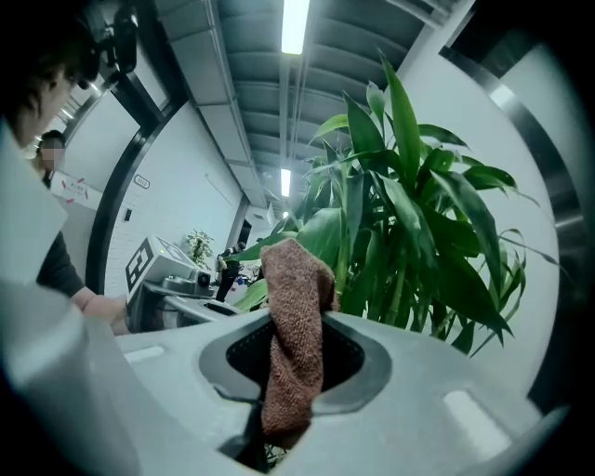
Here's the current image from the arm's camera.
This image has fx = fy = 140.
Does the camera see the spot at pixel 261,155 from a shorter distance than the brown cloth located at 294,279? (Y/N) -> N
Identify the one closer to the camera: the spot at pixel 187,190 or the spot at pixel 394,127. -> spot at pixel 394,127
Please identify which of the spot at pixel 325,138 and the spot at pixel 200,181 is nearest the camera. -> spot at pixel 325,138
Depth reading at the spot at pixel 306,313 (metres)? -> 0.08
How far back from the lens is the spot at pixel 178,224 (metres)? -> 2.04
